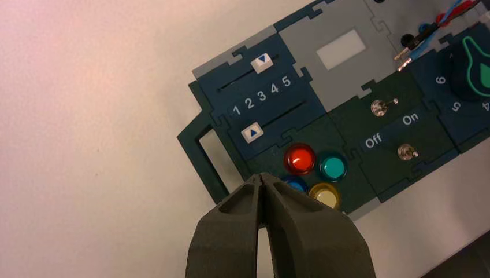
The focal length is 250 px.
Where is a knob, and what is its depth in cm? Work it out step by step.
Location: (470, 78)
Opposite edges: (470, 36), (470, 100)
Size in pixels = 100 - 36 = 64 px
Actual size: about 6.3 cm
Distance from the camera = focal length * actual size / size in pixels = 250 * 6.3 / 64 = 24.6 cm
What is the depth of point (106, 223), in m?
0.316
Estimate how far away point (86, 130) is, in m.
0.320
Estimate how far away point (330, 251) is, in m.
0.070
